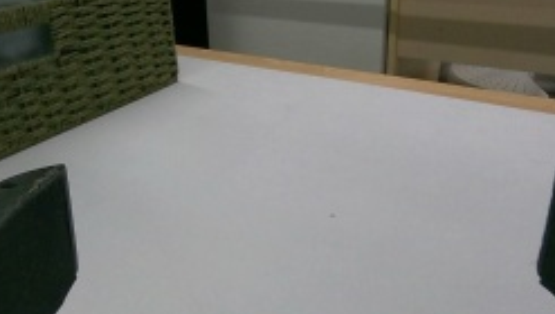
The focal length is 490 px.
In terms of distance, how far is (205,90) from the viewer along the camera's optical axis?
0.54 meters

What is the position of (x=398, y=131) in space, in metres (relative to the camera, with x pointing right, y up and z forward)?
(0.104, 0.022, 0.422)

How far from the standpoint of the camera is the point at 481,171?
0.36 m

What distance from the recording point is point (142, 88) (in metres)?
0.52

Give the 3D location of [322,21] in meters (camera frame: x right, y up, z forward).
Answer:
(0.154, 0.468, 1.679)

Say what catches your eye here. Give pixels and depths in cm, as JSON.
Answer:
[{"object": "white table", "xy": [326, 218], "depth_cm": 31.4}]

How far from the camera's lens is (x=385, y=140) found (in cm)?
40.9

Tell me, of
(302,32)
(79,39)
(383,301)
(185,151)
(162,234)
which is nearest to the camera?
(383,301)

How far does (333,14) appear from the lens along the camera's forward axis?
5.419 ft

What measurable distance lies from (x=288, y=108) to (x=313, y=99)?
35 mm

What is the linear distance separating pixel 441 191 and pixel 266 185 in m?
0.12

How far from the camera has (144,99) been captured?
522 mm

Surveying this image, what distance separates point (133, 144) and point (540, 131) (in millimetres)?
344

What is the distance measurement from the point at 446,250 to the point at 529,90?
175.9 centimetres

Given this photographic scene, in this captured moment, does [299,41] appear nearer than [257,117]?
No

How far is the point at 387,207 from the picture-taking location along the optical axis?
323 mm

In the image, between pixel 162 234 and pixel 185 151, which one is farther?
pixel 185 151

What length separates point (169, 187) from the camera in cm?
35.8
